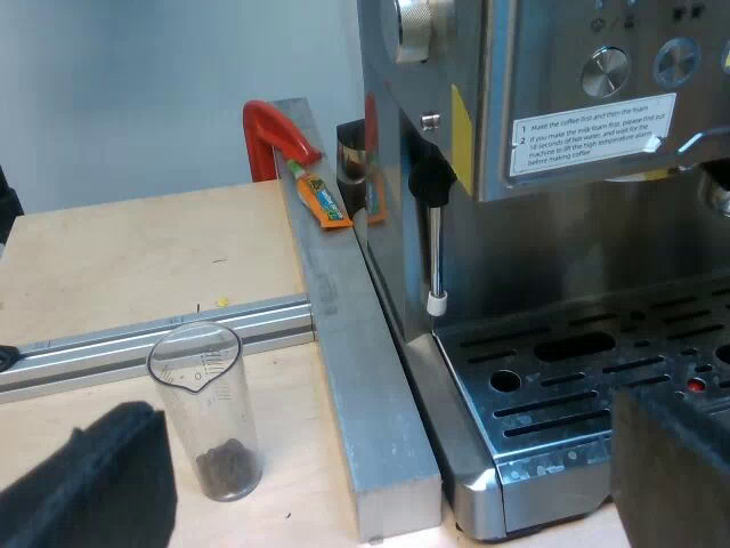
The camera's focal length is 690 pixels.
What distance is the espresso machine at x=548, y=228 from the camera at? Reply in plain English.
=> 450 millimetres or so.
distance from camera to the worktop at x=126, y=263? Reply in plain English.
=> About 652 millimetres from the camera.
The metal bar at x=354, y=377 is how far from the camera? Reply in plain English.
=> I'd estimate 454 millimetres.
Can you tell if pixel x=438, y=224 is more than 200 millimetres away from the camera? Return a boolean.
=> True
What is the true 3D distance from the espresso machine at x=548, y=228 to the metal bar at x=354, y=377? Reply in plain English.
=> 159 millimetres or so.
